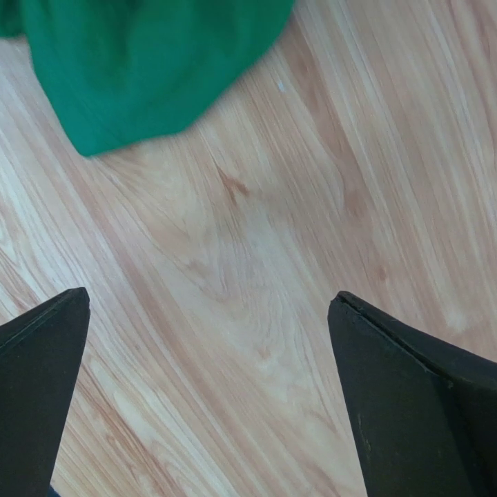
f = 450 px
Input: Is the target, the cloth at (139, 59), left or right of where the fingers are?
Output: That's left.
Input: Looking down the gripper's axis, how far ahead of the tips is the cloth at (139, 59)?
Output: Around 12.8 centimeters forward.
